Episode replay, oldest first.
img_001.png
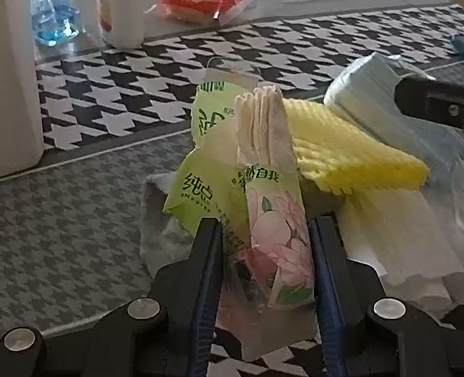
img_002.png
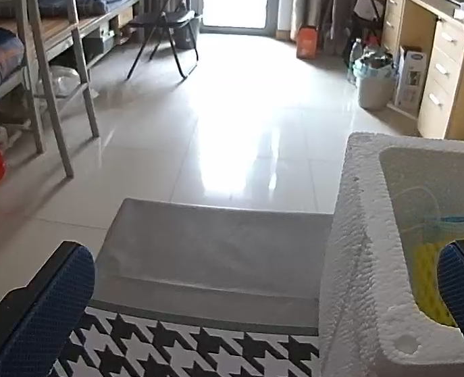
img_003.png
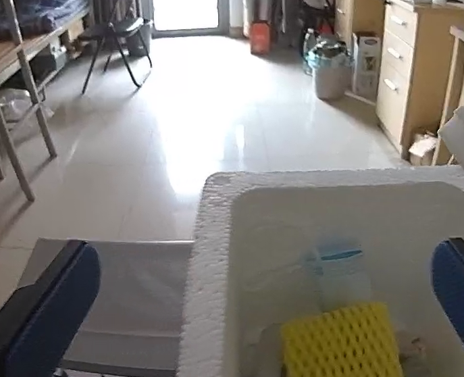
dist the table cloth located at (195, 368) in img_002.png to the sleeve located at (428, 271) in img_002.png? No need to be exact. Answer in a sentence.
The distance of the table cloth located at (195, 368) in img_002.png from the sleeve located at (428, 271) in img_002.png is about 7in.

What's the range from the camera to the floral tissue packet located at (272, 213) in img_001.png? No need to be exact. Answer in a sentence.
The photo places the floral tissue packet located at (272, 213) in img_001.png at a depth of 4in.

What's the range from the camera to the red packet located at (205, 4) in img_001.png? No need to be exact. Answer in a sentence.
The estimated depth of the red packet located at (205, 4) in img_001.png from the camera is 13in.

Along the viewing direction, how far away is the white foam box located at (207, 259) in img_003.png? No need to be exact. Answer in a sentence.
Seen from the camera, the white foam box located at (207, 259) in img_003.png lies at a depth of 7in.

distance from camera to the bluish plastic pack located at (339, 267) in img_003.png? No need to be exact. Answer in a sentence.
The range from the camera to the bluish plastic pack located at (339, 267) in img_003.png is 10in.

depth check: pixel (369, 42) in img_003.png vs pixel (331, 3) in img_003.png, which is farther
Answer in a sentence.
Of pixel (369, 42) in img_003.png and pixel (331, 3) in img_003.png, the one sitting further away is pixel (331, 3) in img_003.png.

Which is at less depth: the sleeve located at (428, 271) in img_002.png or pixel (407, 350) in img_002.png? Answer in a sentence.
Of the sleeve located at (428, 271) in img_002.png and pixel (407, 350) in img_002.png, nearest the camera position is pixel (407, 350) in img_002.png.

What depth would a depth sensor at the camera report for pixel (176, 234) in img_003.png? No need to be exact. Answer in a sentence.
From the lens, pixel (176, 234) in img_003.png is about 58in away.

